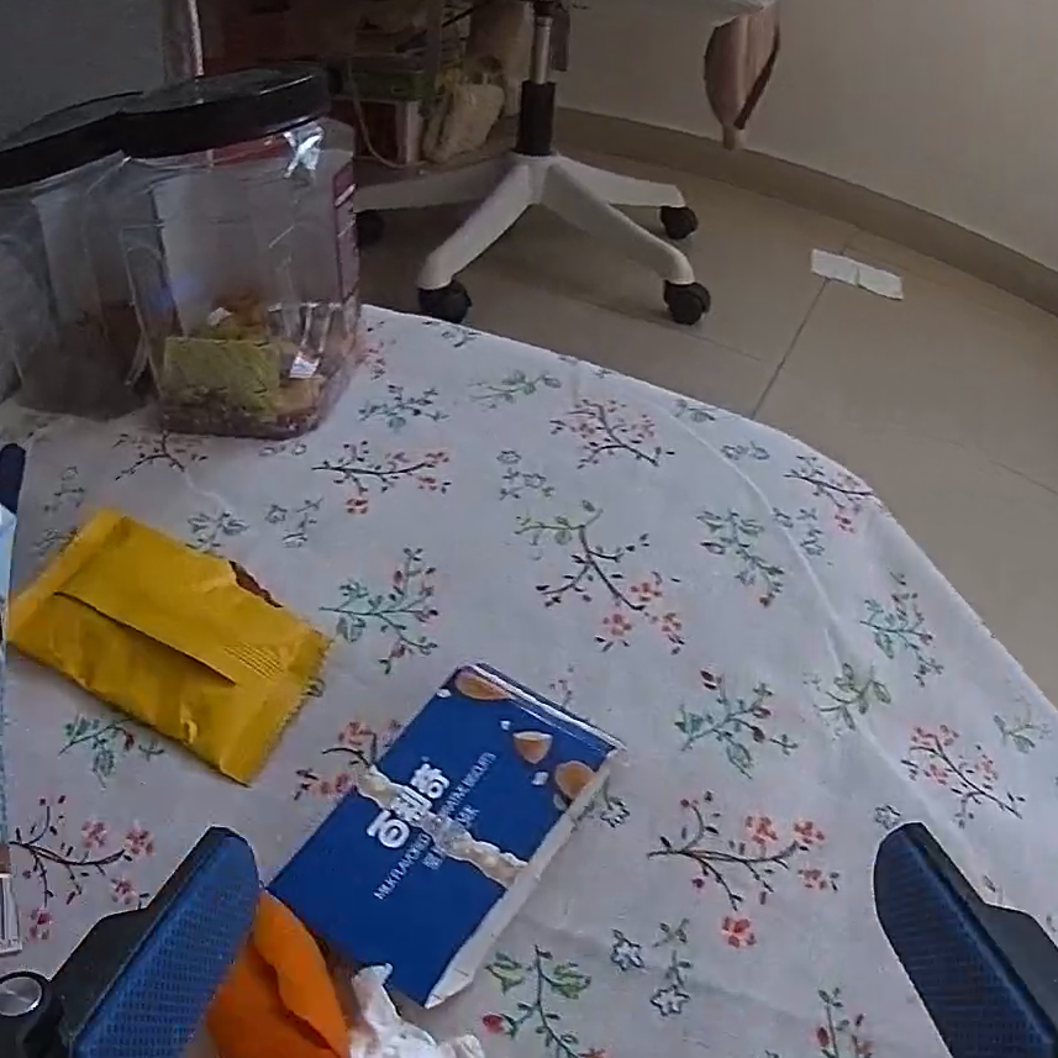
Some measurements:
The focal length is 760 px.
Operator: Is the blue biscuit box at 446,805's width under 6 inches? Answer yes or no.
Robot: yes
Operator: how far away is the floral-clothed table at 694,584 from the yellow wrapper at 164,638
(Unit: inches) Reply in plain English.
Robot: Straight-line distance, the yellow wrapper at 164,638 to the floral-clothed table at 694,584: 7.8 inches.
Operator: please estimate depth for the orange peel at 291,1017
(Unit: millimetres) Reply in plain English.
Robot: The camera is separated from the orange peel at 291,1017 by 149 millimetres.
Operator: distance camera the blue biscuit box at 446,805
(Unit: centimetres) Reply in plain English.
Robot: The blue biscuit box at 446,805 appears at a camera distance of 20.9 centimetres.
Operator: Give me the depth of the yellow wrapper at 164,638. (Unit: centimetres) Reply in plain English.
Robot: The yellow wrapper at 164,638 lies at roughly 23.8 centimetres from the camera.
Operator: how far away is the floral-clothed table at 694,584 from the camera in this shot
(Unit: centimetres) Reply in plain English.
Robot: The distance from the camera to the floral-clothed table at 694,584 is 29.6 centimetres.
